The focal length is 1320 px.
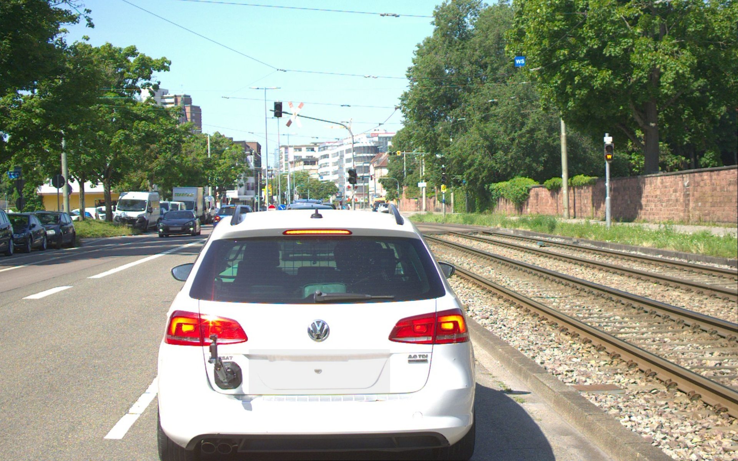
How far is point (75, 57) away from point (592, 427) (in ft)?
153

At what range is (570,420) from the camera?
9.00 m

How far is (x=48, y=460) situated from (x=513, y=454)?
2729 mm

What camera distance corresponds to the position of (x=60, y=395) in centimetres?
1018

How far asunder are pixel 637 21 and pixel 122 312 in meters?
48.4

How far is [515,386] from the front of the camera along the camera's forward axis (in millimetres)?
10712

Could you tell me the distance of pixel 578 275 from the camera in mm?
25675

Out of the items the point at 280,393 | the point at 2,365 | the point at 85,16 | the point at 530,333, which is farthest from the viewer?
the point at 85,16

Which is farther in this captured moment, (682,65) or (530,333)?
(682,65)

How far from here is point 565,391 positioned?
960 cm

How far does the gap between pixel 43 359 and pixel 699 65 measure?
1726 inches

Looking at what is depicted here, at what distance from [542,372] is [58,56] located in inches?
1566

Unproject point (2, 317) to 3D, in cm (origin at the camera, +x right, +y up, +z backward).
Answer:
(-467, -117, -1689)

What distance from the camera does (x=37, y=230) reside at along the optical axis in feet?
153

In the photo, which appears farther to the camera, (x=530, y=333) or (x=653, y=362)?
(x=530, y=333)

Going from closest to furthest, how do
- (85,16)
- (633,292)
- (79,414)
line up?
(79,414), (633,292), (85,16)

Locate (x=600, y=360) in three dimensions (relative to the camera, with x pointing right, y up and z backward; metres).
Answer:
(2.17, -1.24, -12.23)

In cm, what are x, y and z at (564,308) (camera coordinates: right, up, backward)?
(277, -115, -1849)

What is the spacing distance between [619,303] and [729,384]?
7.68 m

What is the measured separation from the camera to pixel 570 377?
10.6 m

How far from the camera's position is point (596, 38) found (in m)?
54.1

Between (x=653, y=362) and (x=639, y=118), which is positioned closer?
(x=653, y=362)

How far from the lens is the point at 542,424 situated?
8951mm
